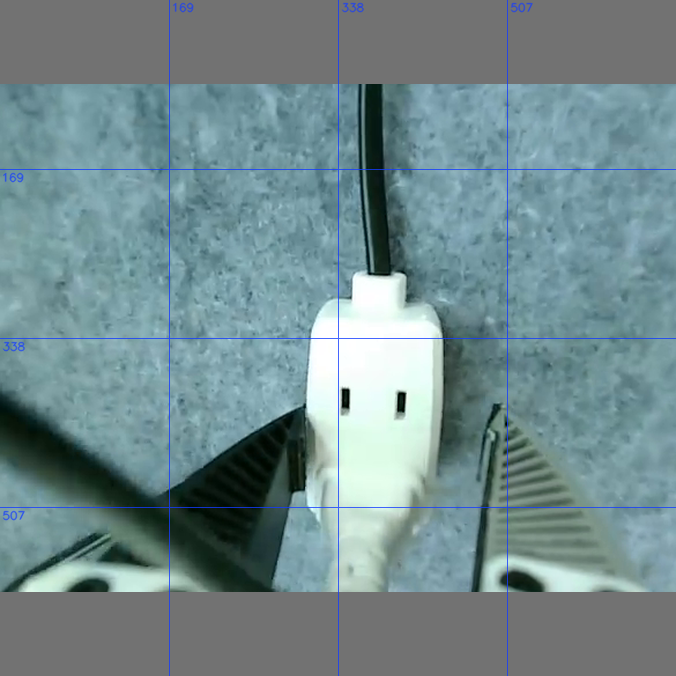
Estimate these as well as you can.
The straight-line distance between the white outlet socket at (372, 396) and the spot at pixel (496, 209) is 4.9cm.
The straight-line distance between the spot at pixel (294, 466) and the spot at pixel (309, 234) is 5.2cm.
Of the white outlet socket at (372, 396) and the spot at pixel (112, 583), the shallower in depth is the spot at pixel (112, 583).
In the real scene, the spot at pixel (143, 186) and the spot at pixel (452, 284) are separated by 7.3cm, point to point.
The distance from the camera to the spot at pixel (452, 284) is 12.3cm.
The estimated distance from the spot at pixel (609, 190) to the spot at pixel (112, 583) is 11.9cm.
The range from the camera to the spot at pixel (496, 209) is 11.6cm.
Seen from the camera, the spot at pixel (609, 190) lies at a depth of 11.4cm.
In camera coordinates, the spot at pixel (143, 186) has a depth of 11.4cm.
